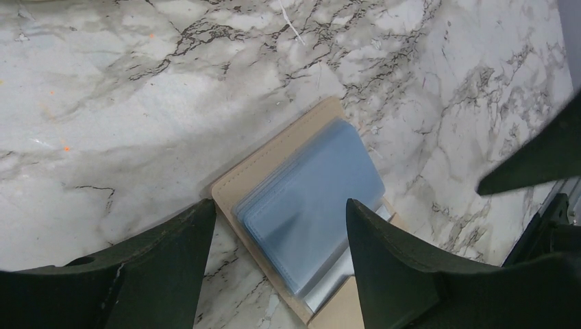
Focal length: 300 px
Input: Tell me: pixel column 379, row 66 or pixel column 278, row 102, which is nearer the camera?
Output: pixel column 278, row 102
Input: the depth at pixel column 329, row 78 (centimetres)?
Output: 20.3
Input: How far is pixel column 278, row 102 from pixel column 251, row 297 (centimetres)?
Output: 11.3
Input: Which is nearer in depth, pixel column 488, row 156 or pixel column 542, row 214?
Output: pixel column 488, row 156
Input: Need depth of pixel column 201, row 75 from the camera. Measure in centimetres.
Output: 15.3
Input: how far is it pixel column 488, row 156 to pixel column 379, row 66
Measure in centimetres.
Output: 19.2
